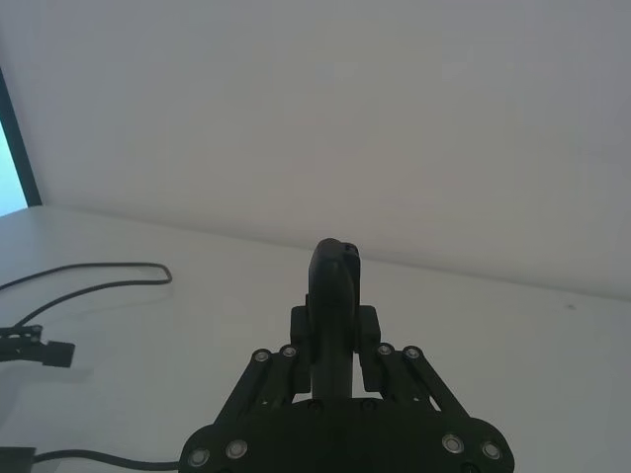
Operator: Give me the range from the camera to the surface at <269, 320>. Answer in cm.
Robot: about 45 cm
Operator: Give me the range from the camera to the surface at <605, 373>. Answer in cm.
Robot: about 39 cm
Operator: Give me the range from the camera to the surface at <285, 445>. Answer in cm.
Robot: about 10 cm
Operator: Give me the range from the camera to the surface at <0, 167>. Answer in cm.
Robot: about 79 cm
